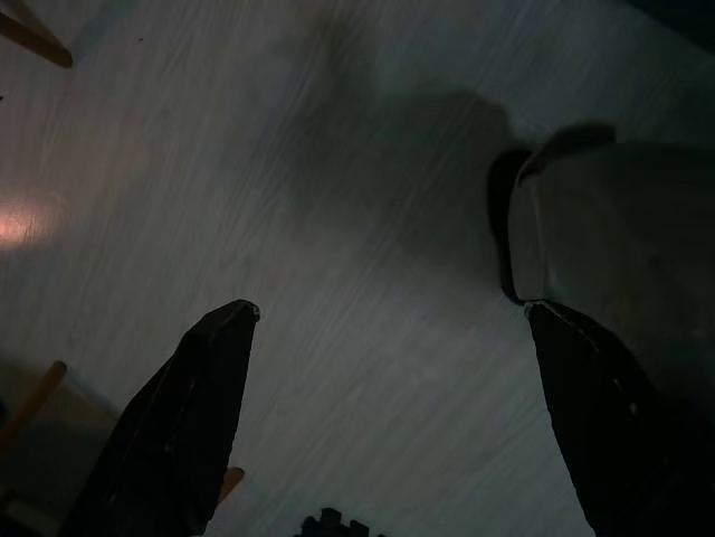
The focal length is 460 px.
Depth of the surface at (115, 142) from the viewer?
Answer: Approx. 55.7 centimeters.
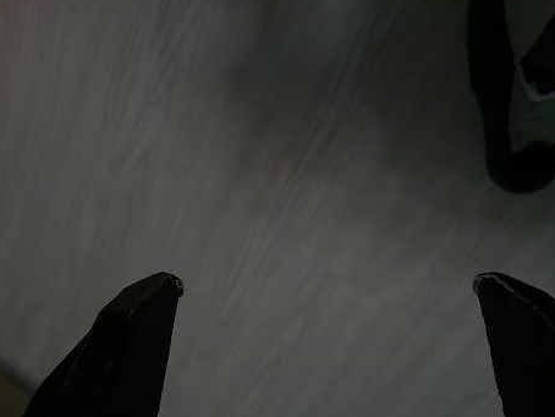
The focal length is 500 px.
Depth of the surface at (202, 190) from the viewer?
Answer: Approx. 51.4 centimeters.
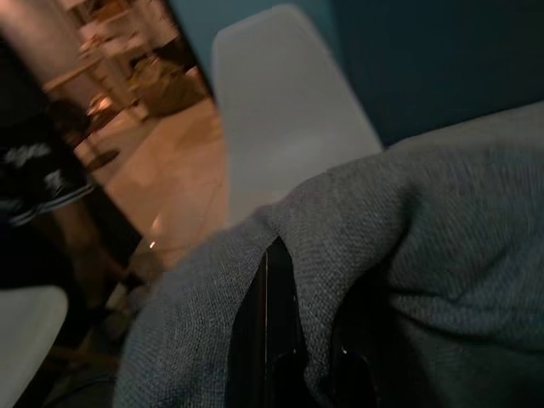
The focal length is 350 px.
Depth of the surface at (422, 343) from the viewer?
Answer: Approx. 8.4 centimeters.
